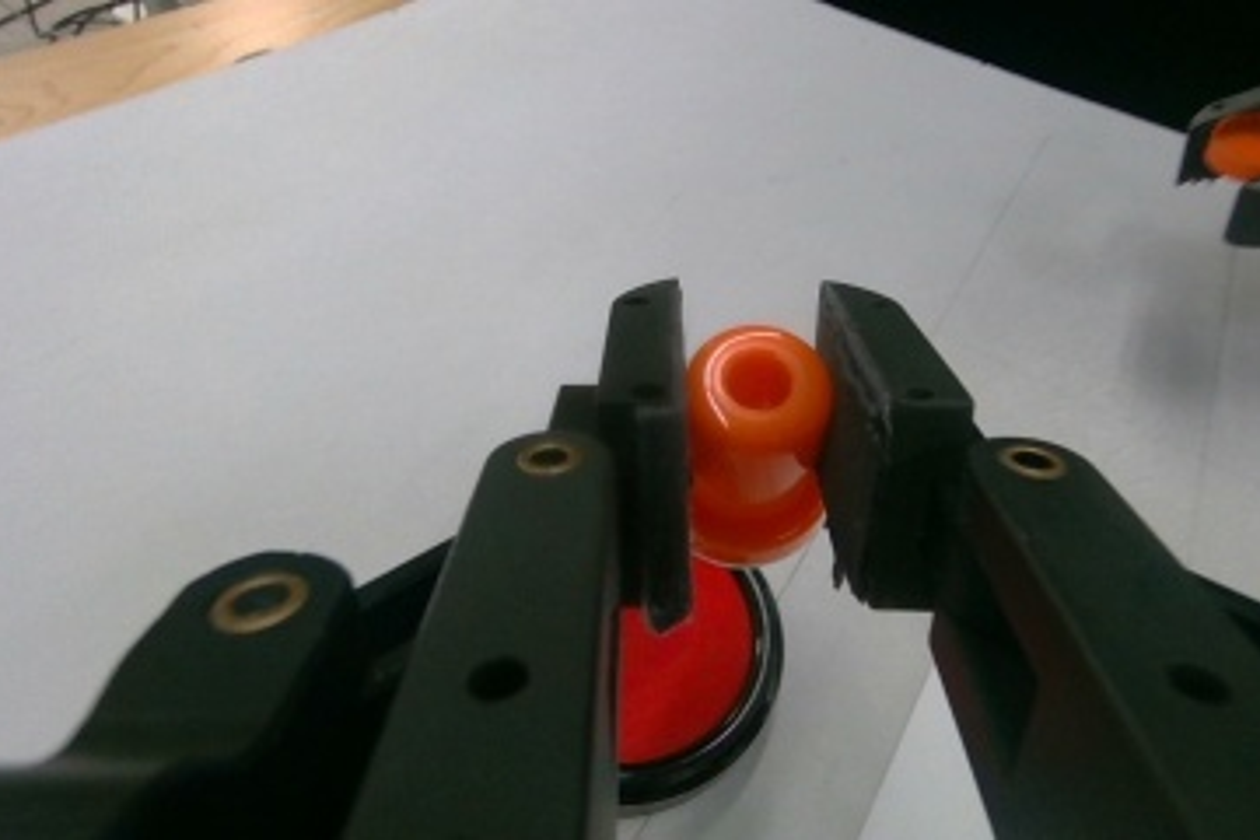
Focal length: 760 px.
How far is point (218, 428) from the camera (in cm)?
18.9
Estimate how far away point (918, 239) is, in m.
0.29
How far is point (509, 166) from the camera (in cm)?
28.5
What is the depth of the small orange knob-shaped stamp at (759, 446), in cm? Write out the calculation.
True size ≈ 3.2 cm
Opposite edges: (759, 327), (759, 561)
Size in pixels = 561 - 327 = 234 px
Depth = focal length × true size / size in pixels = 760 × 3.2 / 234 = 10.4 cm
